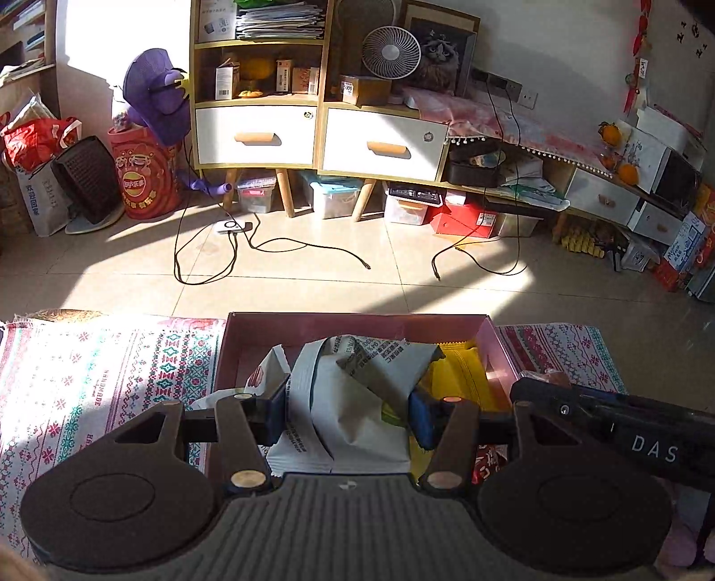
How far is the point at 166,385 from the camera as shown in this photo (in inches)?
10.14

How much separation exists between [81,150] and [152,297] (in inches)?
28.19

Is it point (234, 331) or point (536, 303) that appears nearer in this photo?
point (234, 331)

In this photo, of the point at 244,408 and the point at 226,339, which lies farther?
the point at 226,339

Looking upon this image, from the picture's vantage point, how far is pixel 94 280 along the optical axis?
763 mm

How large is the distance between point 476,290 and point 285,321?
0.754 m

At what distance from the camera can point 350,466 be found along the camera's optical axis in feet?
0.354

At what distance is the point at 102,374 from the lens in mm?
248

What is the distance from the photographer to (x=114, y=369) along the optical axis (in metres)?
0.255

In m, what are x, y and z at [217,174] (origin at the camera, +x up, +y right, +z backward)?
(0.419, -0.417, -0.953)

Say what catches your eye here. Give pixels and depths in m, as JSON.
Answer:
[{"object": "pink box", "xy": [358, 322], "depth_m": 0.289}, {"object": "white pouch", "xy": [353, 416], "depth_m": 0.110}]

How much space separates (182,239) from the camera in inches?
36.30

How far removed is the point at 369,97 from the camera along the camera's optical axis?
795 millimetres

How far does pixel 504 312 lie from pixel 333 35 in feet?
2.915

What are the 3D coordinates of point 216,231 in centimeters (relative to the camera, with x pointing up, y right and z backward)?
(23.1, -40.8, -96.1)

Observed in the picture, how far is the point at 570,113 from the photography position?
0.978 m

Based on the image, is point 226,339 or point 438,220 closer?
point 226,339

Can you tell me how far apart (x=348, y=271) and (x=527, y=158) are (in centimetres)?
74.6
